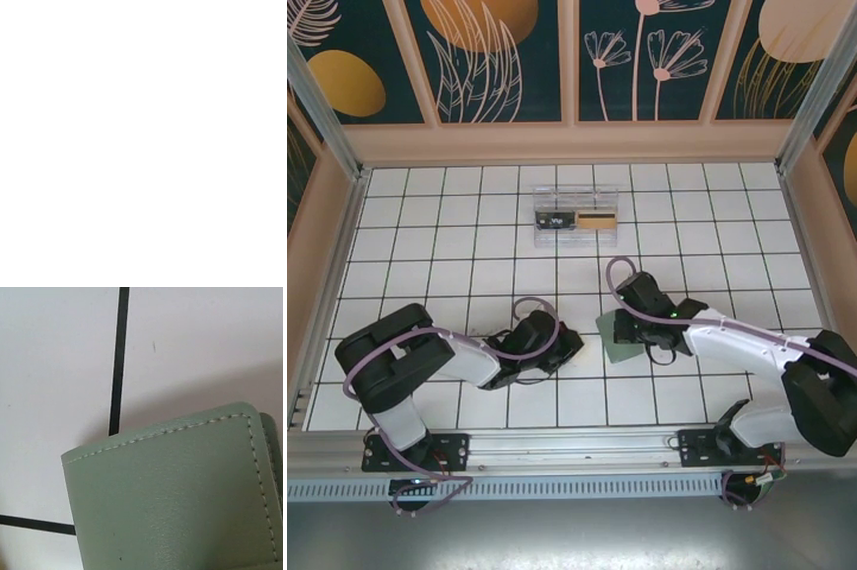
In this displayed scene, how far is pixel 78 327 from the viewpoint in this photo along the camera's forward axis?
0.155m

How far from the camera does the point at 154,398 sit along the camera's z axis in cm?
14.2

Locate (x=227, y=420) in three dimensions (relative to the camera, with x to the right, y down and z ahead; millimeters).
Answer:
(22, -2, 99)

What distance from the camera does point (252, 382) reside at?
0.427 ft

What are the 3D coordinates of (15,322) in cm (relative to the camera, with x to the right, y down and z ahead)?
(-5.0, -4.2, 16.5)

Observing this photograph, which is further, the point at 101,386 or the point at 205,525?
the point at 101,386

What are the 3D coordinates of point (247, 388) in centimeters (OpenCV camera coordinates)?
(3.6, -1.3, 13.0)

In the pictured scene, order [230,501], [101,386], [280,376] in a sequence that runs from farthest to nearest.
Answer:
1. [101,386]
2. [280,376]
3. [230,501]

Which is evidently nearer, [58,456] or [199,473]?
[199,473]

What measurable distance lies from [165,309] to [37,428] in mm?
67

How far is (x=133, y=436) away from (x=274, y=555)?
49mm

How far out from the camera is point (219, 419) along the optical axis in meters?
0.099

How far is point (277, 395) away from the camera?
127mm

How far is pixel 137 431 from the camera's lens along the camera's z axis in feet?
0.355

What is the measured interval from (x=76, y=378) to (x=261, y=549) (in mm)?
95

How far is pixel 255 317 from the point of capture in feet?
0.431

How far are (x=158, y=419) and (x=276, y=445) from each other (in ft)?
0.141

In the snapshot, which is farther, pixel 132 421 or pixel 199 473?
pixel 132 421

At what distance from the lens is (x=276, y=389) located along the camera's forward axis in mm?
127

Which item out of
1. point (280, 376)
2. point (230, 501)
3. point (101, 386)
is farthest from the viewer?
point (101, 386)

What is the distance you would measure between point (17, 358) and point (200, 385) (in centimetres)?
7.6

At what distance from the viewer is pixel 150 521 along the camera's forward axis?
0.104 metres
